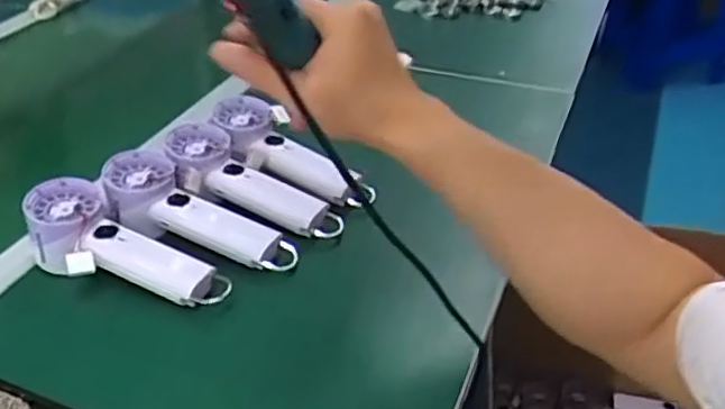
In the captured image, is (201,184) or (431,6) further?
(431,6)

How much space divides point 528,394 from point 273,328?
3.072ft

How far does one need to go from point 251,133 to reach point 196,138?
58mm

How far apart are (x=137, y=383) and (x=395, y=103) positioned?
317 millimetres

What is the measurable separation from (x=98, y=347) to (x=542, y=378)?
3.358ft

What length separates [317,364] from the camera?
1.903 feet

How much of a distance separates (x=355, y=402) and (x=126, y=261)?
22.6cm

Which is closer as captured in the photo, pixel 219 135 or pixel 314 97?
pixel 314 97

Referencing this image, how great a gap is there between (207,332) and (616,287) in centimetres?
32.4

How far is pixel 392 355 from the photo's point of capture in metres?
0.57

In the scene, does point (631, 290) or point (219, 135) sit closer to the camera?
point (631, 290)

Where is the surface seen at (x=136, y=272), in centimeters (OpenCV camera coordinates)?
(-19.1, 5.7, 59.8)

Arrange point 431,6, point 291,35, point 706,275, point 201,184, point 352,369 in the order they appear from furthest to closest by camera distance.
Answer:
1. point 431,6
2. point 201,184
3. point 352,369
4. point 706,275
5. point 291,35

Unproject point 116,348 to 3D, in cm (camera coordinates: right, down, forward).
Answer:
(-20.2, 11.8, 57.9)

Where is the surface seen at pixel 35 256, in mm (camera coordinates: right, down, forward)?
(-297, 47, 643)

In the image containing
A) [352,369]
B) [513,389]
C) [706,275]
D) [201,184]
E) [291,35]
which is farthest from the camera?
[513,389]

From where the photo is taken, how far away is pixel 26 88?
1278 millimetres

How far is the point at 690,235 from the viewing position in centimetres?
118.8

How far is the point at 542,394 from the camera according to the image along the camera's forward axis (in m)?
1.38

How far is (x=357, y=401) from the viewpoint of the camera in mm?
581

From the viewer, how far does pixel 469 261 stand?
609mm

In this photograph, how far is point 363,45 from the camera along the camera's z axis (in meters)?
0.45

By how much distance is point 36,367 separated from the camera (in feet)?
1.87
